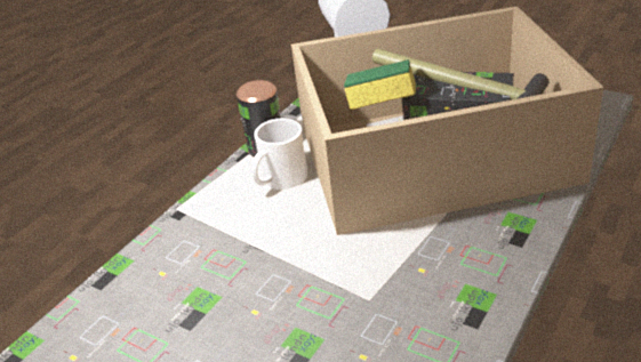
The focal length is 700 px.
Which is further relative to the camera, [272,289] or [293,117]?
[293,117]

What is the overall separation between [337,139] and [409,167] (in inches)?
4.69

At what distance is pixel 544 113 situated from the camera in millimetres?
969

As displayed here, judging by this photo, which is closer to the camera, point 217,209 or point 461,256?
point 461,256

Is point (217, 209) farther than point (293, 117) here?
No

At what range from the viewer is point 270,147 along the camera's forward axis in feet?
3.562

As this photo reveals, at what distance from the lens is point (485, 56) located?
48.62 inches

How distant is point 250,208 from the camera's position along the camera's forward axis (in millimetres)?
1103

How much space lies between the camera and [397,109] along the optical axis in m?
1.266

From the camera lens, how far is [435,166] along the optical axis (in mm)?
988

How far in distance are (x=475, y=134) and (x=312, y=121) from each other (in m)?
0.248

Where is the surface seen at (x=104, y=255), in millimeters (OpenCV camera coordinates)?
(-684, 235, 2263)

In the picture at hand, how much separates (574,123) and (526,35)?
237mm

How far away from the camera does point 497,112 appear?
953 millimetres

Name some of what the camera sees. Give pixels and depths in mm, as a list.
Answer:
- sponge [379,85]: 1049 mm
- can [257,109]: 1140 mm
- mug [280,157]: 1094 mm
- hammer [464,78]: 1076 mm

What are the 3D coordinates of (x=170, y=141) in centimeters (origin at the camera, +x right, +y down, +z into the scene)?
(-58.4, -15.7, 276.4)

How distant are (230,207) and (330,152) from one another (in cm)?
24.3

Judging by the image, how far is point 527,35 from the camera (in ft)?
3.793
